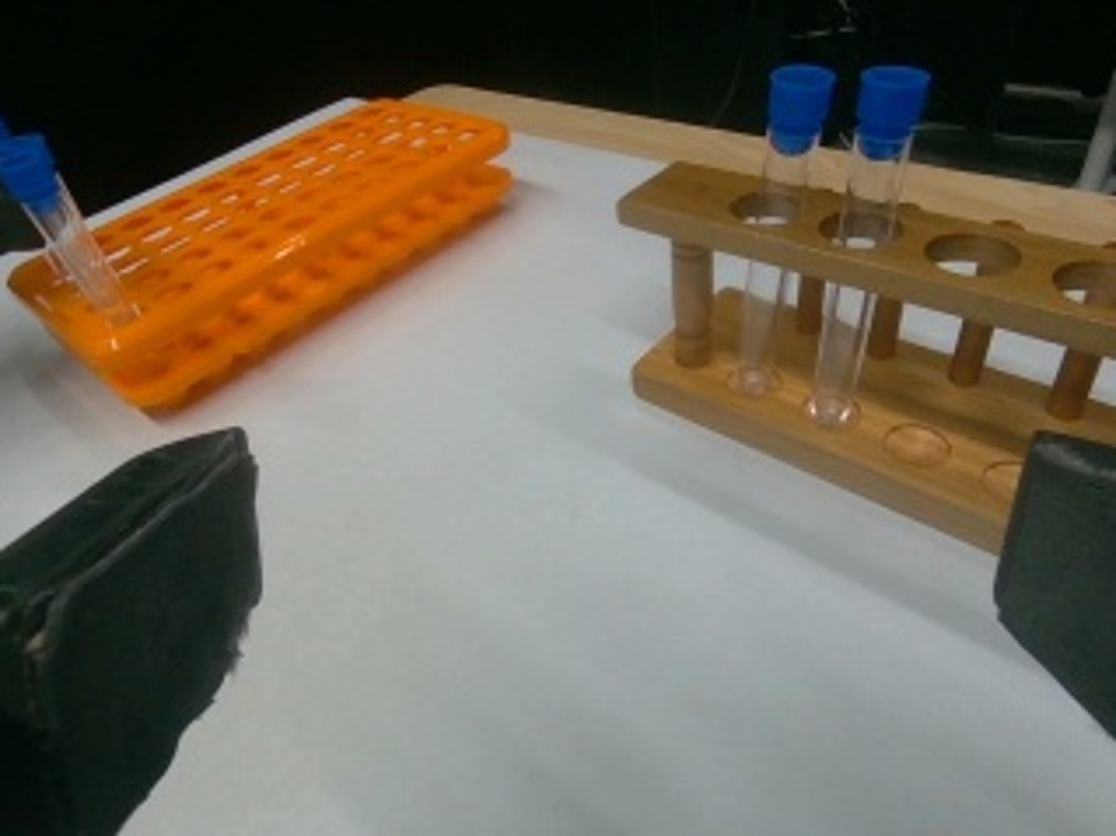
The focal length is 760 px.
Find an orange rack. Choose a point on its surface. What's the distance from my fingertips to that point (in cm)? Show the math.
Where the fingertips would meet: at (607, 459), depth ~ 11.2 cm
Orange rack: at (243, 257), depth ~ 34.6 cm
Forward = object depth - fingertip depth = 34.6 - 11.2 = 23.4 cm
Right of the fingertips ~ -14.8 cm
Down from the fingertips ~ -7.9 cm
Straight-line distance = sqrt(forward**2 + right**2 + down**2) = sqrt(23.4**2 + (-14.8)**2 + (-7.9)**2) = 28.8 cm
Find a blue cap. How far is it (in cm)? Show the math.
Location: (799, 82)
Edge pixels: (795, 149), (804, 66)
Apparent span = sqrt((804 - 795)**2 + (149 - 66)**2) = 83 px
Physical span ~ 2.2 cm
Depth = focal length * physical span / apparent span = 760 * 2.2 / 83 = 20.1 cm
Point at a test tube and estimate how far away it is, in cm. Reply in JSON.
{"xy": [890, 85], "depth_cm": 18.7}
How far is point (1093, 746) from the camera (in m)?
0.183
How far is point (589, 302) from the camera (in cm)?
36.2
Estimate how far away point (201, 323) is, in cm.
32.8
